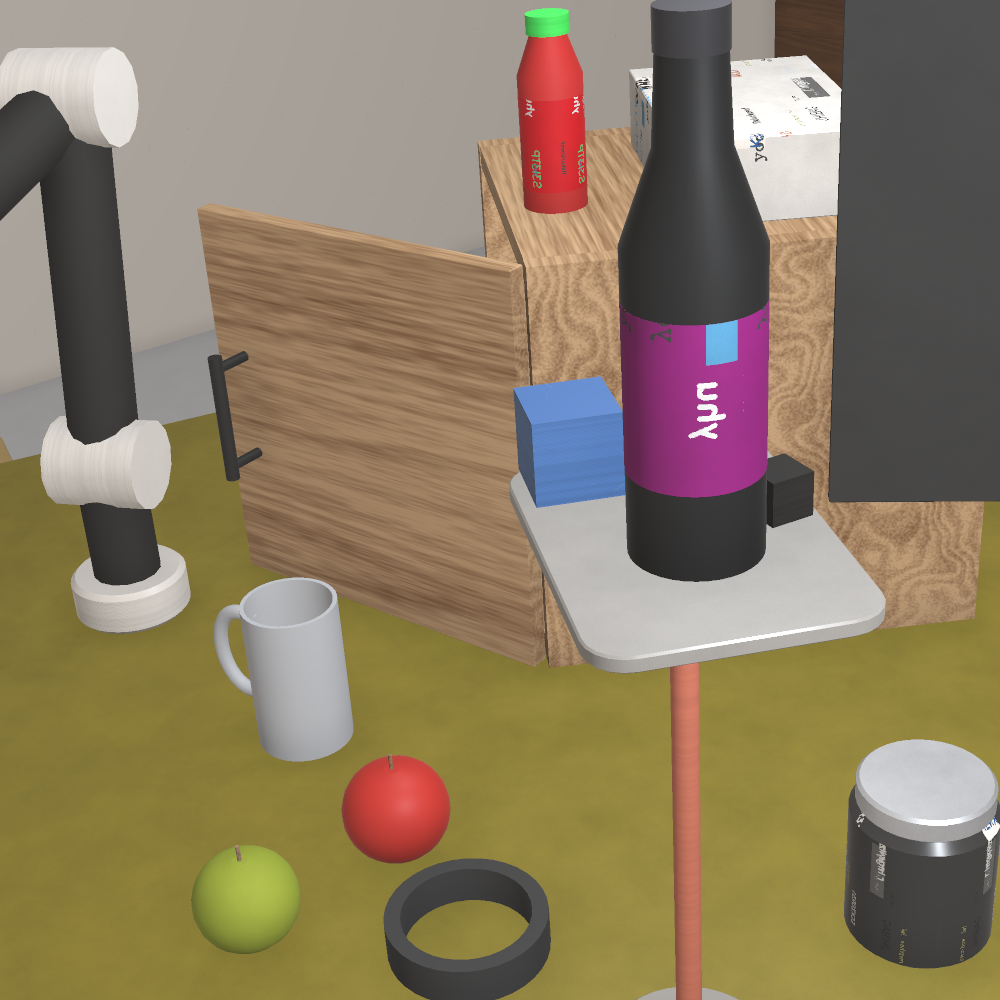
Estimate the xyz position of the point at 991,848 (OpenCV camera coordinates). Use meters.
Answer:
(0.264, 0.187, 0.891)

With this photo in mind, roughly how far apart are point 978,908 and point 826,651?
0.33 metres

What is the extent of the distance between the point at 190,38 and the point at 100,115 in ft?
9.47

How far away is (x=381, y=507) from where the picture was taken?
1.24m

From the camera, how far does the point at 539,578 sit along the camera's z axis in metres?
1.19

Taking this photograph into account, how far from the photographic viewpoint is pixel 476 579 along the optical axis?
1.21m

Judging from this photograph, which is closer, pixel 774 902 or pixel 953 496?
pixel 774 902

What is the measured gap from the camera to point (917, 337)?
1.08m

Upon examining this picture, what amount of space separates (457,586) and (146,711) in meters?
0.24

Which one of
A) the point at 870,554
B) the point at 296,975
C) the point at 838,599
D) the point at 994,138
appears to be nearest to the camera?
the point at 838,599

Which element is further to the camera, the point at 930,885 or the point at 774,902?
the point at 774,902

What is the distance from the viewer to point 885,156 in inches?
40.51

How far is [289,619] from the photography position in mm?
1150

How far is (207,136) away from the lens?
4.00 meters

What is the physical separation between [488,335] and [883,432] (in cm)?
27.3

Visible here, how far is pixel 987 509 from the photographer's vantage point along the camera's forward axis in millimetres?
1381

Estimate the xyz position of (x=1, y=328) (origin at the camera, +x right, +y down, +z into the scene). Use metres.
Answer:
(-1.155, -0.397, 3.845)
